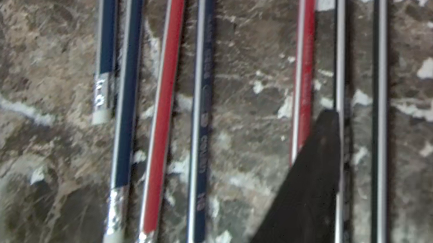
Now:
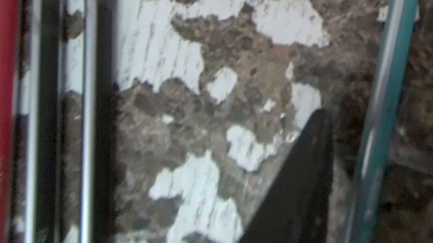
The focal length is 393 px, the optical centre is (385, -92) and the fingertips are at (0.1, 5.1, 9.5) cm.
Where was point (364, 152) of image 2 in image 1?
out of view
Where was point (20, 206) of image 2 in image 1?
[319, 72]
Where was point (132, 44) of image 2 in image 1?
out of view
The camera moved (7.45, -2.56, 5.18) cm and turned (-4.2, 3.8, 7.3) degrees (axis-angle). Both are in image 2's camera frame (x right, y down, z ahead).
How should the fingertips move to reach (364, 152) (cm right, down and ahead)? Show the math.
Same point in image 1: out of view, so can't triangulate
Estimated depth ≈ 9.8 cm
Right of the camera ≈ -0.5 cm
Down from the camera ≈ 5.7 cm
Offset = (right, down, depth) - fingertips = (-0.5, 5.7, 9.8) - (0.1, 5.1, 9.5) = (-0.6, 0.6, 0.3) cm
If I closed now, would that point be between the fingertips? yes
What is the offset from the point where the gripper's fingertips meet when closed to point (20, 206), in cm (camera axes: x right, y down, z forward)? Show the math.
Same point in image 1: (319, 72)
Lens distortion: small
With the camera's turn undone = (319, 72) rotated by (4.2, -3.8, -7.3) degrees = (314, 49)
Parallax in x = 314 - 20 = 294 px
Pixels from centre = 314 - 385 = -71 px
Depth = (focal length · move right - pixels from centre · move ahead) / parallax = (393 · 7.45 - (-71) · 5.18) / 294 = (2927.85 - (-367.78)) / 294 = 3295.63 / 294 = 11.2 cm
Right of the camera ≈ -10.5 cm
Down from the camera ≈ 8.0 cm
Offset = (right, down, depth) - fingertips = (-10.5, 8.0, 11.2) - (0.1, 5.1, 9.5) = (-10.6, 2.9, 1.7) cm
If I closed now, would that point be between the fingertips? no
